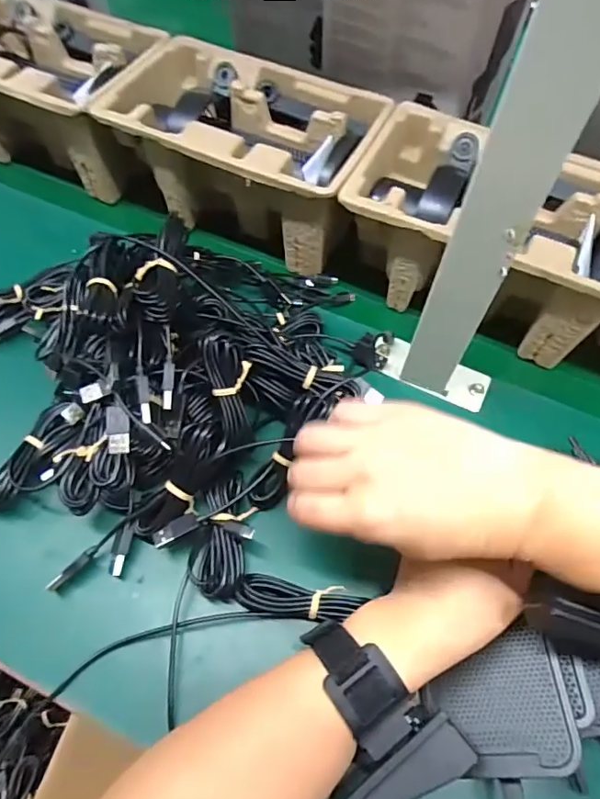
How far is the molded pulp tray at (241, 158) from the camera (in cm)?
48.3
